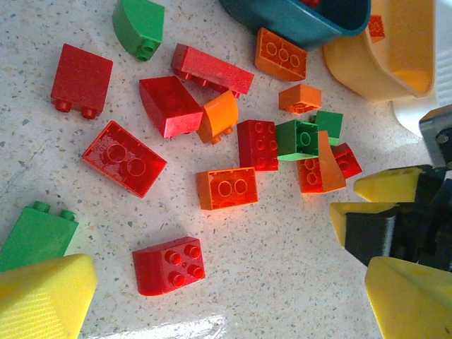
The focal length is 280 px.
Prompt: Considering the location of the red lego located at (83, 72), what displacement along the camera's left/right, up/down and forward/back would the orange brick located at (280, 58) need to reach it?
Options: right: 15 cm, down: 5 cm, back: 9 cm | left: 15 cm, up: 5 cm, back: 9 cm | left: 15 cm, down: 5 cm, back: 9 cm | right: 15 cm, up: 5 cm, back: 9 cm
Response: left: 15 cm, down: 5 cm, back: 9 cm

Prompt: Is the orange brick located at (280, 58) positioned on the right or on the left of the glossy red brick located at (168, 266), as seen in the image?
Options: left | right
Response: right

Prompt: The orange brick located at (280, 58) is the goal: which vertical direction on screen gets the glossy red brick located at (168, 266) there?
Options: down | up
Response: up

